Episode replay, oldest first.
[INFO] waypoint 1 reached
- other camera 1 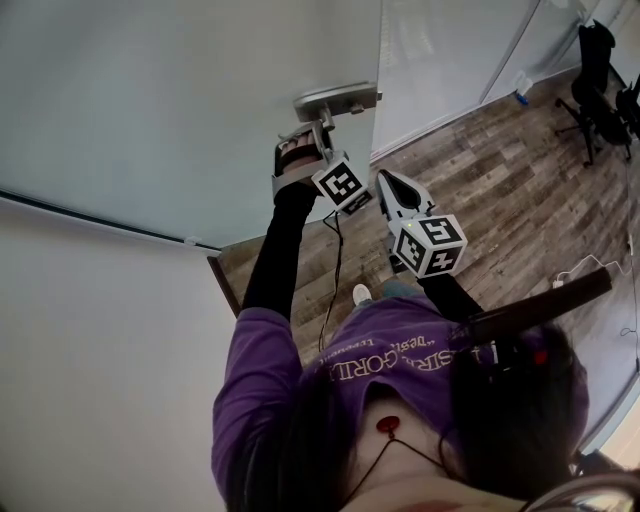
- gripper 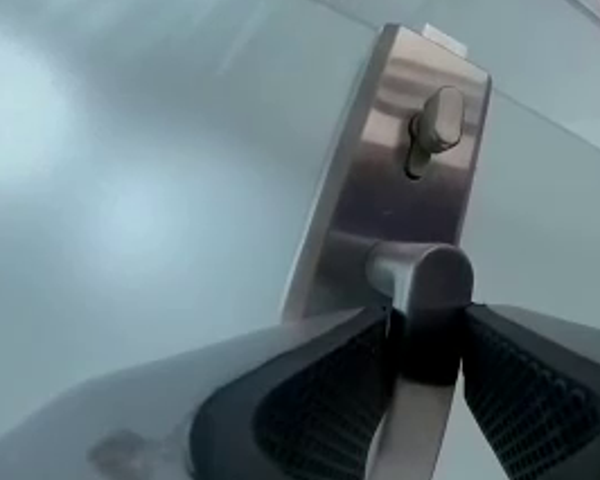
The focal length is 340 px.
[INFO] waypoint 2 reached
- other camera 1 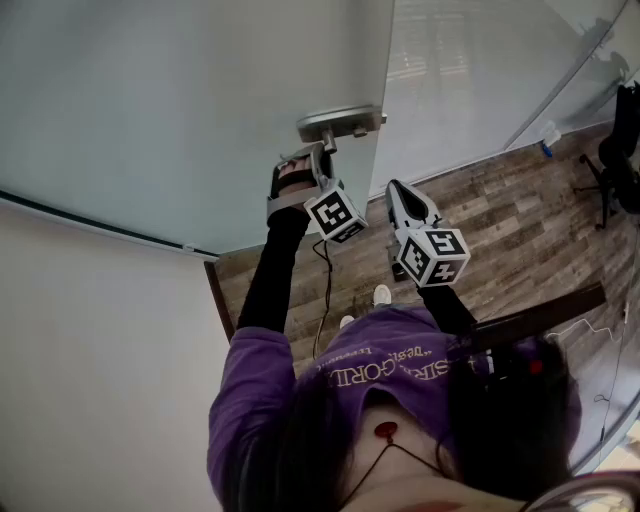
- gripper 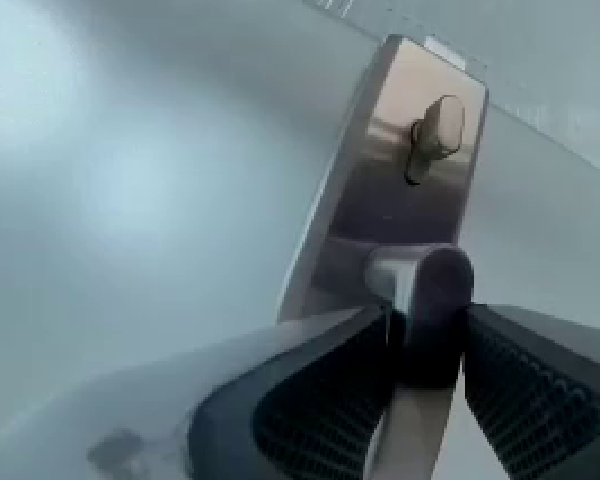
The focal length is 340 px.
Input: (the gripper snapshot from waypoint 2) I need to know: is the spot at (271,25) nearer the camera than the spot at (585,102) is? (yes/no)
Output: Yes.
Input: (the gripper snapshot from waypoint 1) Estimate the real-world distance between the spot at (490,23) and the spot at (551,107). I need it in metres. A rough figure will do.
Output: 0.26
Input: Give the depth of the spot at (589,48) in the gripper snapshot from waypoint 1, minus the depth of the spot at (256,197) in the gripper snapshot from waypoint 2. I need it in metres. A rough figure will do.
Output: 0.42
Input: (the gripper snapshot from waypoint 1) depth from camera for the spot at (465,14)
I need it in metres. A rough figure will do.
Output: 0.59
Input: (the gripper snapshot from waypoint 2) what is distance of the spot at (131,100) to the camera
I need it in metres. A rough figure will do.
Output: 0.28
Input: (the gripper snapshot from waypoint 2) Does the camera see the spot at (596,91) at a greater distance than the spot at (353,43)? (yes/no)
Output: Yes.
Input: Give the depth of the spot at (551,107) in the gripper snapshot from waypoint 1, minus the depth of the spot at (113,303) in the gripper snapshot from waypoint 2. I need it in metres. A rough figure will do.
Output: 0.32
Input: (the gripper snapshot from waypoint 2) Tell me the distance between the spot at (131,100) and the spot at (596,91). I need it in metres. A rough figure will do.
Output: 0.77
